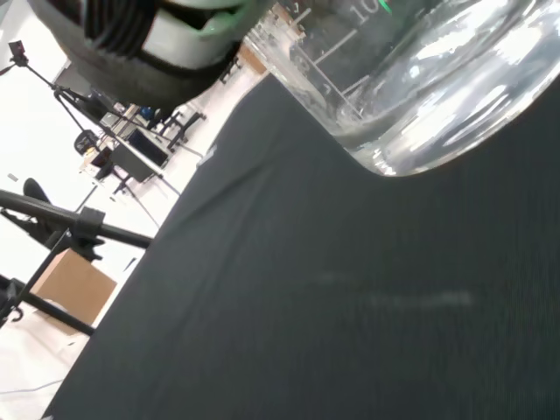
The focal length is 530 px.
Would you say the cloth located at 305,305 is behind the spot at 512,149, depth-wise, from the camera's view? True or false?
true

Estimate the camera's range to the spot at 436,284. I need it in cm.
Around 22.9 cm.

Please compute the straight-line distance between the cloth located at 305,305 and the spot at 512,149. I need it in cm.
Looks like 13.3 cm.

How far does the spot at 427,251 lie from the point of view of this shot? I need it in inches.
Roughly 9.8 in from the viewpoint.

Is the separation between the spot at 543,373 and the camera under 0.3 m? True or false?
true

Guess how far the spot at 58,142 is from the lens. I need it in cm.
It's 469.3 cm away.

